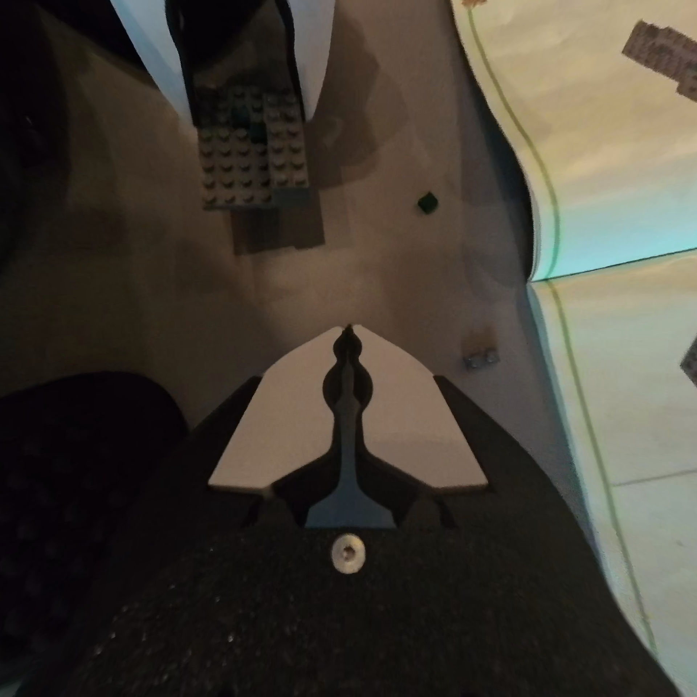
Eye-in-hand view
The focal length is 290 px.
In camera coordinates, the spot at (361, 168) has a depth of 16.2 centimeters.
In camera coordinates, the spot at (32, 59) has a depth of 18.2 centimeters.
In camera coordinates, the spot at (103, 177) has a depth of 17.1 centimeters.
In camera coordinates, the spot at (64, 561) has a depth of 12.9 centimeters.
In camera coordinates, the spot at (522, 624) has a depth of 4.2 centimeters.
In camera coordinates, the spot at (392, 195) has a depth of 15.9 centimeters.
